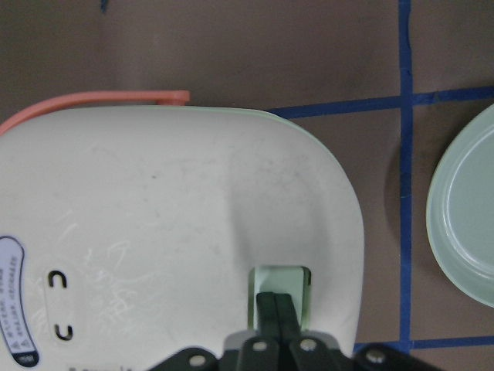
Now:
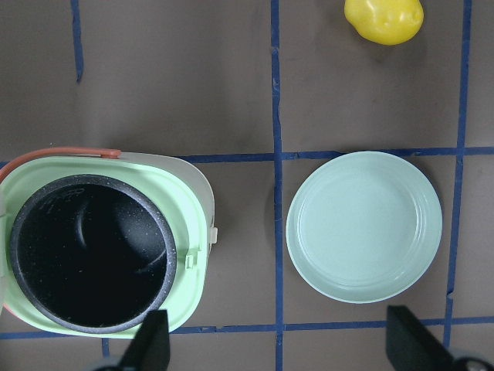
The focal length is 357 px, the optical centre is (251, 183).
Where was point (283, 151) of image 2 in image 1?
[415, 91]
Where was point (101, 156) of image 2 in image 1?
[157, 103]
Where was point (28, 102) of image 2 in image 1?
[37, 46]
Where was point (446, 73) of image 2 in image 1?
out of view
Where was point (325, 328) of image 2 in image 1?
[470, 343]
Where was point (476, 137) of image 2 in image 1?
out of view
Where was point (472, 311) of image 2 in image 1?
out of view
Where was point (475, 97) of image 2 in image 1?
out of view
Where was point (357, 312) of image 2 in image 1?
out of view
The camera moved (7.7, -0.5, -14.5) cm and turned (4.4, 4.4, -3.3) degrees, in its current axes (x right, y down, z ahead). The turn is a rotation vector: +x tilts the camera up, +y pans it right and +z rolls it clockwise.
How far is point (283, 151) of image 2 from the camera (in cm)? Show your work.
In image 1: (415, 91)
Lens distortion: small
With the camera's turn undone = (415, 91) rotated by (-4.4, -4.4, 3.3) degrees = (385, 130)
Parallax in x = 385 − 283 = 102 px
Pixels from centre = 385 − 251 = 134 px
Depth = (focal length × move right − pixels from centre × move ahead) / parallax = (357 × 7.7 − 134 × (-14.5)) / 102 = (2748.9 − (-1943)) / 102 = 4691.9 / 102 = 46.0 cm
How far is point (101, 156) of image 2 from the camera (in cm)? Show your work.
In image 1: (157, 103)
Lens distortion: small
With the camera's turn undone = (157, 103) rotated by (-4.4, -4.4, 3.3) degrees = (133, 124)
Parallax in x = 133 − 101 = 32 px
Pixels from centre = 133 − 251 = -118 px
Depth = (focal length × move right − pixels from centre × move ahead) / parallax = (357 × 7.7 − (-118) × (-14.5)) / 32 = (2748.9 − 1711) / 32 = 1037.9 / 32 = 32.4 cm
